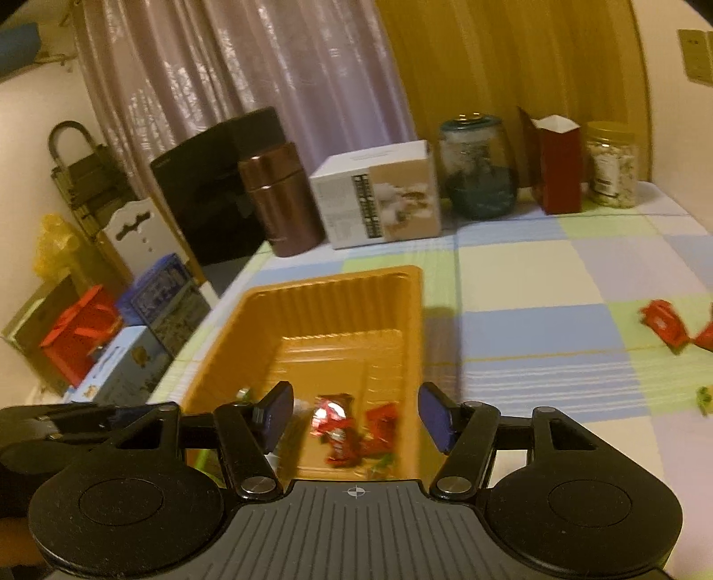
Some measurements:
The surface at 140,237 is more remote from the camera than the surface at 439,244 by 69.8 cm.
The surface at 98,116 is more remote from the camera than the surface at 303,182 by 88.8 cm.
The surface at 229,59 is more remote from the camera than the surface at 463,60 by 72.5 cm.
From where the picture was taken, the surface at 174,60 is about 116.2 cm away.
